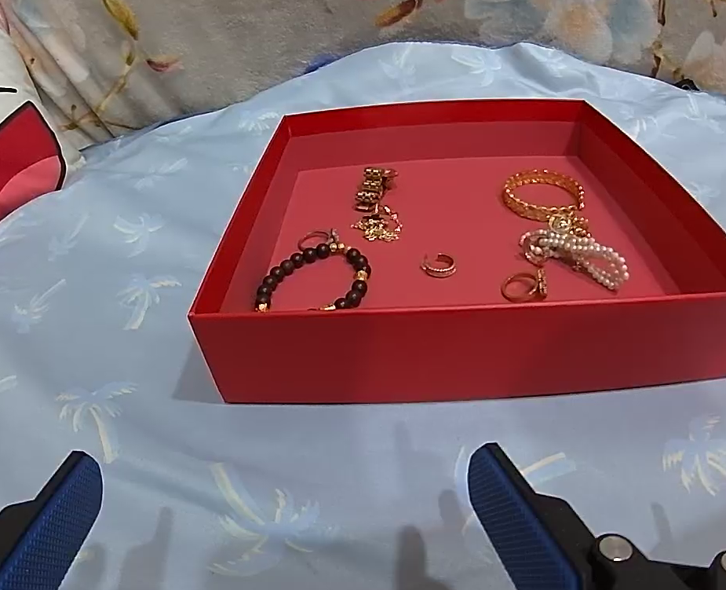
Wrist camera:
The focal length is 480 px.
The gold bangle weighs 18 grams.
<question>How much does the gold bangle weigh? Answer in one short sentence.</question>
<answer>The gold bangle weighs 18 grams.</answer>
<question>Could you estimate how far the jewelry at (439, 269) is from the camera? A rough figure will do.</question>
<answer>Maybe 25 centimeters.</answer>
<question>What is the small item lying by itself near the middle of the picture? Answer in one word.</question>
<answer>Ring</answer>
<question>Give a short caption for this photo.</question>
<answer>Jewelry in an open red box</answer>
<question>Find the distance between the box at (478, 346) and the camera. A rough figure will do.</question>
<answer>About 17 centimeters from the camera.</answer>
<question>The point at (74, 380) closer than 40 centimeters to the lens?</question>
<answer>yes</answer>
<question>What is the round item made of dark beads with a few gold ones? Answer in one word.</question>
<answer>Bracelet</answer>
